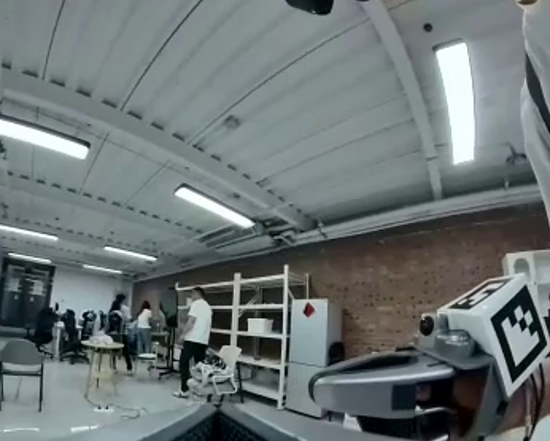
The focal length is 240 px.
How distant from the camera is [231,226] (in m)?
4.39

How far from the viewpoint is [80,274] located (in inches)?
180.19

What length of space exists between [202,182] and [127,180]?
1.02 meters

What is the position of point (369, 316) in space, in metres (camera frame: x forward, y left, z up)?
(3.178, -1.375, -1.258)

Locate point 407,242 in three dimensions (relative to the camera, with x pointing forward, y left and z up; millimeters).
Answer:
(3326, -1867, -238)

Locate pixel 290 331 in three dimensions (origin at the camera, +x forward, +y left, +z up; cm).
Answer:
(315.3, -26.4, -153.9)

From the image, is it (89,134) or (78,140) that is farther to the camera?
(89,134)

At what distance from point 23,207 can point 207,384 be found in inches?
171.87

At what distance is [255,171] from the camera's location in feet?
9.87

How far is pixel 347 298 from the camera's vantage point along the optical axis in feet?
11.33

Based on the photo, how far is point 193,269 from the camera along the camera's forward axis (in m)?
5.56

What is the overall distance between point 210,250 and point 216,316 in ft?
4.90

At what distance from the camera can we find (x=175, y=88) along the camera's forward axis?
6.116ft

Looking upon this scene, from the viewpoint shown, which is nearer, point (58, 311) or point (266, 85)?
point (266, 85)

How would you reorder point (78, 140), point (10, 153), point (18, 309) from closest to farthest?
1. point (78, 140)
2. point (10, 153)
3. point (18, 309)

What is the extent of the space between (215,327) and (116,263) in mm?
3143

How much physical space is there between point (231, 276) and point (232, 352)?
90.07 inches

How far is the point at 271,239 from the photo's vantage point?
4.29 m

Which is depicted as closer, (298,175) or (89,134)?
(89,134)

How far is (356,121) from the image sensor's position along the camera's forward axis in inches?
90.84

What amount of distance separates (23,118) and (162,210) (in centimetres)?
245.7

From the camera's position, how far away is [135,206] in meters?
3.50

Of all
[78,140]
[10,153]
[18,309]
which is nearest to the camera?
[78,140]
